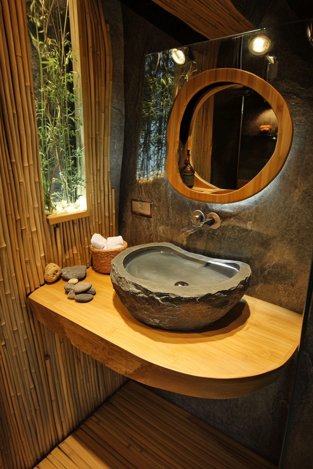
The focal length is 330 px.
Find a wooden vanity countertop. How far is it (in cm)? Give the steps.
Position in the image: (172, 352)
Edge pixels: (35, 316), (288, 359)
Size in the image = √((288 − 35)² + (359 − 316)²) = 257 px
Physical size ≈ 79.1 cm
Distance = focal length × physical size / size in the image = 330 × 79.1 / 257 = 101.6 cm
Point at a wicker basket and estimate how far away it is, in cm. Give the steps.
Position in the image: (104, 258)
Edge pixels: (93, 265), (126, 243)
Size in the image = √((126 − 93)² + (265 − 243)²) = 40 px
Physical size ≈ 17.3 cm
Distance = focal length × physical size / size in the image = 330 × 17.3 / 40 = 142.7 cm
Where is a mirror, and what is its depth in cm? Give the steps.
Position in the image: (227, 135)
Edge pixels: (202, 200), (251, 73)
Size in the image = √((251 − 202)² + (200 − 73)²) = 136 px
Physical size ≈ 49.1 cm
Distance = focal length × physical size / size in the image = 330 × 49.1 / 136 = 119.1 cm
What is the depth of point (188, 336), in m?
1.036
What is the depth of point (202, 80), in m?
1.206
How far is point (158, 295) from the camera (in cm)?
97.3
